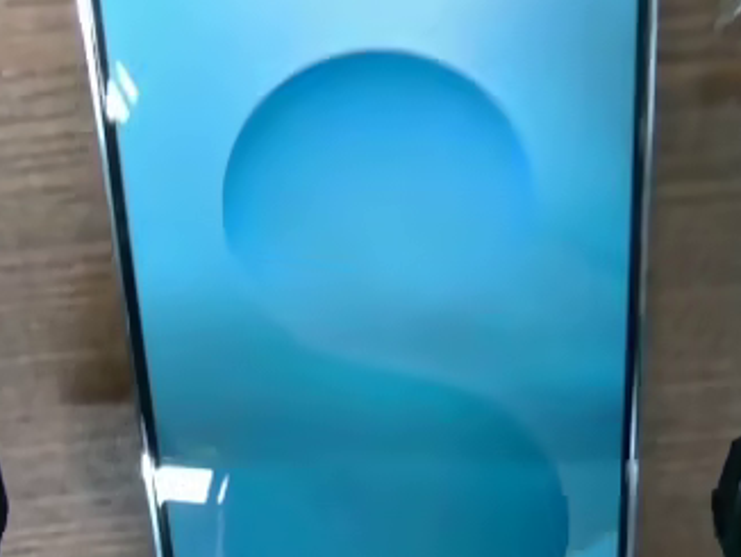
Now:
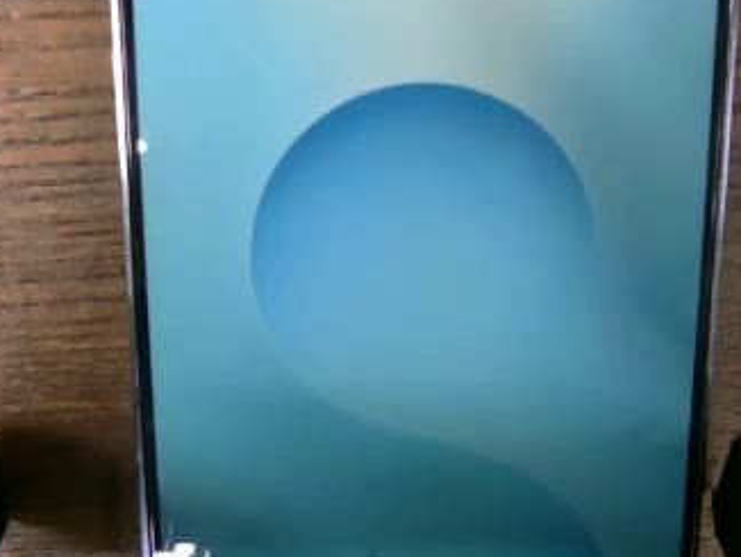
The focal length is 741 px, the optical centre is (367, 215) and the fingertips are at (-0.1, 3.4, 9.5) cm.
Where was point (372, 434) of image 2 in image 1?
[343, 367]
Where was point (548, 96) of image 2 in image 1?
[489, 53]
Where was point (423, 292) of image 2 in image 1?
[380, 239]
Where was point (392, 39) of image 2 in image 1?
[338, 11]
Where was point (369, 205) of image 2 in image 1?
[326, 164]
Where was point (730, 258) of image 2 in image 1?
[664, 196]
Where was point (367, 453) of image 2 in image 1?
[339, 384]
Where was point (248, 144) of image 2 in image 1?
[214, 110]
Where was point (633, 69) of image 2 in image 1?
[562, 27]
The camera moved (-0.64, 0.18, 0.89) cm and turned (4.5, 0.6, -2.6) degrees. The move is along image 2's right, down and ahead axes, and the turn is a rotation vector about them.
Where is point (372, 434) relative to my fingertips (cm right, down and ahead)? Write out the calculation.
Match in image 1: (343, 367)
Lens distortion: small
Corrected for the turn = (343, 367) rotated by (-4.5, -0.6, 2.6) degrees = (326, 427)
Disparity in x = 326 - 372 = -46 px
Pixels from centre = 326 - 367 = -41 px
Depth = (focal length * move right - pixels from centre * move ahead) / disparity = (741 * (-0.64) - (-41) * 0.89) / (-46) = (-474.24 - (-36.49)) / (-46) = -437.75 / (-46) = 9.5 cm
Right of the camera = (x - centre x) * depth / focal length = (372 - 367) * 9.5 / 741 = 0.1 cm
Down from the camera = (y - centre y) * depth / focal length = (434 - 215) * 9.5 / 741 = 2.8 cm
From the fingertips = (right, down, depth) - fingertips = (0.1, 2.8, 9.5) - (-0.1, 3.4, 9.5) = (0.2, -0.6, 0.0) cm
Is that point where the fingertips would close? yes
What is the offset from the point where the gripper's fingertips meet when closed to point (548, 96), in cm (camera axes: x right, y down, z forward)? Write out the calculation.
Match in image 1: (489, 53)
Lens distortion: small
Corrected for the turn = (489, 53) rotated by (-4.5, -0.6, 2.6) degrees = (485, 119)
Disparity in x = 485 - 548 = -63 px
Pixels from centre = 485 - 367 = 118 px
Depth = (focal length * move right - pixels from centre * move ahead) / disparity = (741 * (-0.64) - 118 * 0.89) / (-63) = (-474.24 - 105.02) / (-63) = -579.26 / (-63) = 9.2 cm
Right of the camera = (x - centre x) * depth / focal length = (548 - 367) * 9.2 / 741 = 2.2 cm
Down from the camera = (y - centre y) * depth / focal length = (96 - 215) * 9.2 / 741 = -1.5 cm
From the fingertips = (right, down, depth) - fingertips = (2.2, -1.5, 9.2) - (-0.1, 3.4, 9.5) = (2.3, -4.9, -0.3) cm
Is that point where the fingertips would close? no
